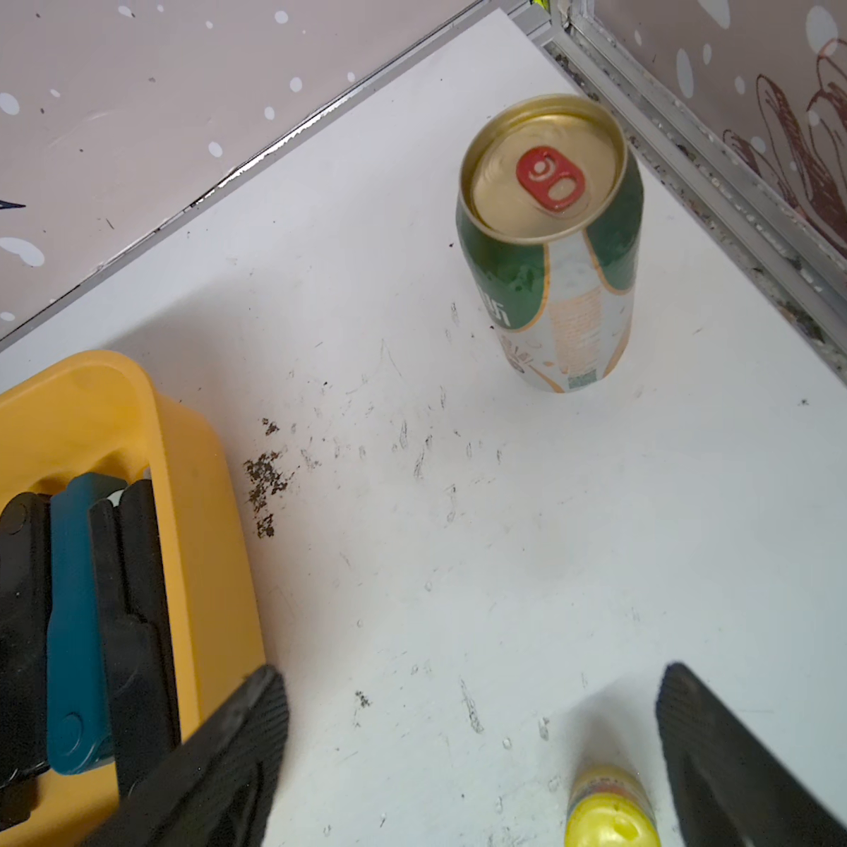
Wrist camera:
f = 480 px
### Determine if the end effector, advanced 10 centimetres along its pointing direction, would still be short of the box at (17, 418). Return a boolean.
True

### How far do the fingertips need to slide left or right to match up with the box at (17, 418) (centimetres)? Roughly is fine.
Left by 24 centimetres.

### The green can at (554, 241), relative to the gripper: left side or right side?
Right.

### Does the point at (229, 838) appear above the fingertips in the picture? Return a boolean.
False.

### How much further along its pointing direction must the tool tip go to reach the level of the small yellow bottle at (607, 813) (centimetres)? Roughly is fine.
3 centimetres.

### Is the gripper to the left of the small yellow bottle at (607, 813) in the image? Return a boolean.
True

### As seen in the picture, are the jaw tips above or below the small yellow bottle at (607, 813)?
Above.

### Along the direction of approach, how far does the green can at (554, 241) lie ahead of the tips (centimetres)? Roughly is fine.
9 centimetres.

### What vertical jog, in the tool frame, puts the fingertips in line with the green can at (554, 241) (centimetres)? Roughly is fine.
Up by 7 centimetres.

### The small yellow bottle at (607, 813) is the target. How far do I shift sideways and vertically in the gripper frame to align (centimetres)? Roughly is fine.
Right by 5 centimetres, then down by 10 centimetres.

